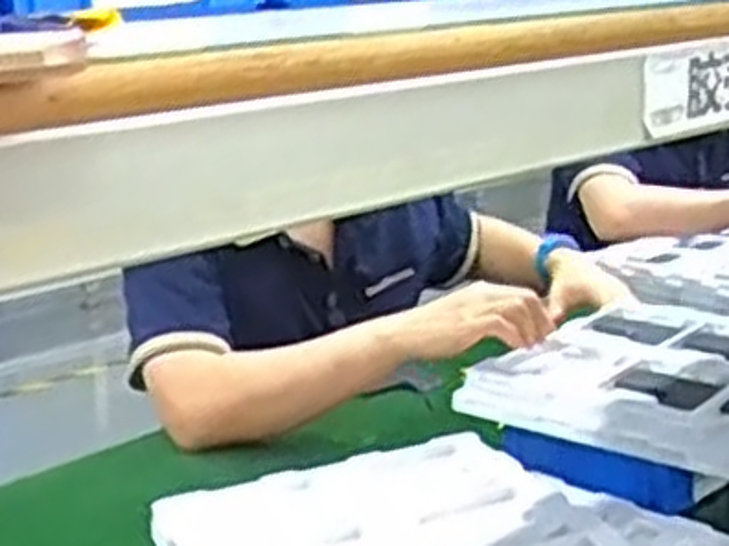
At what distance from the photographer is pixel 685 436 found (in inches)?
40.21

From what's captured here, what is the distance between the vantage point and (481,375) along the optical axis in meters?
1.15

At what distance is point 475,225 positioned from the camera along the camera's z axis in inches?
64.59

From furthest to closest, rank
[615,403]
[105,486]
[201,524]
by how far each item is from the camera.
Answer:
[105,486] → [615,403] → [201,524]

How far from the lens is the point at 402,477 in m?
1.07

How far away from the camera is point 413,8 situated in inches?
25.18

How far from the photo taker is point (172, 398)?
49.59 inches

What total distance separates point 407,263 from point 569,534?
2.000ft

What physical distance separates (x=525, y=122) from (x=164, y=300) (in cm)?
91.2

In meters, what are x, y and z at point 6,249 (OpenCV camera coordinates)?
(-0.092, -0.006, 0.341)

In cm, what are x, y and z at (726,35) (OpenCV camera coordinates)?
(15.5, -10.2, 54.4)

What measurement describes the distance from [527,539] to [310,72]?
61.7cm

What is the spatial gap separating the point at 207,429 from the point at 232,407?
33 millimetres

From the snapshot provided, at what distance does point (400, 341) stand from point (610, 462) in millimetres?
244

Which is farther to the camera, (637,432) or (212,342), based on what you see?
(212,342)

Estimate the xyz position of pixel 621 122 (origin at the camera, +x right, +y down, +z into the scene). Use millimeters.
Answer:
(102, -60, 508)

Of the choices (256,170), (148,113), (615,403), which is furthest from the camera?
(615,403)

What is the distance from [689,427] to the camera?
1.03 meters

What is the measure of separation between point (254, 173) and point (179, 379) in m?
0.89

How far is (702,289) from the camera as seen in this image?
60.92 inches

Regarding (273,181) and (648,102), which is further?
(648,102)

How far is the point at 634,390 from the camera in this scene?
1.11 m

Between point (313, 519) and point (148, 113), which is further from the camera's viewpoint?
point (313, 519)
